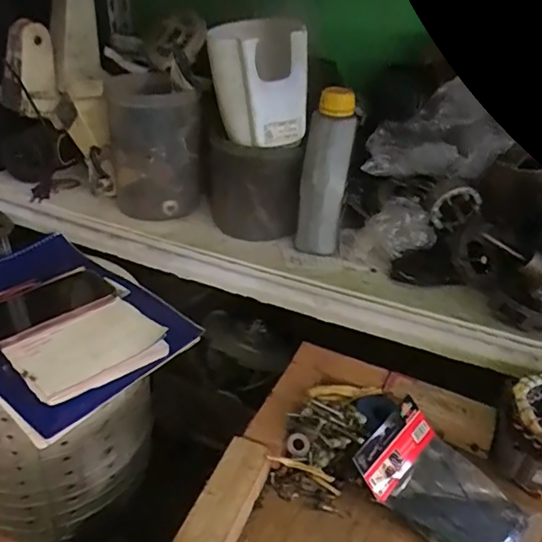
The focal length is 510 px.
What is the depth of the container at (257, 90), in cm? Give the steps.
Endpoints: (256, 18), (257, 147)
Actual span ≈ 15.7 cm
Span in the image = √((257 - 256)² + (147 - 18)²) = 129 px
Distance = focal length · actual span / span in the image = 510 · 15.7 / 129 = 62.1 cm
